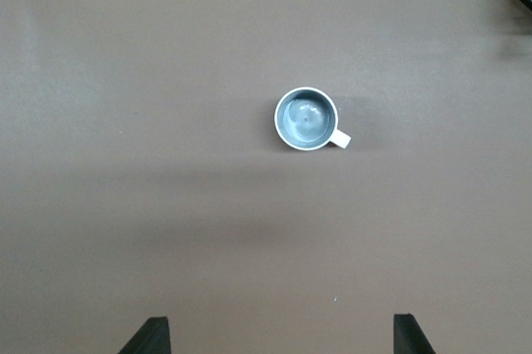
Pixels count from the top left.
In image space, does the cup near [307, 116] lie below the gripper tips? No.
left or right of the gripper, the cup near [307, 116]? Right, no doubt.
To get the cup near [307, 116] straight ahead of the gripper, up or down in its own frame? It's up in the gripper's frame.
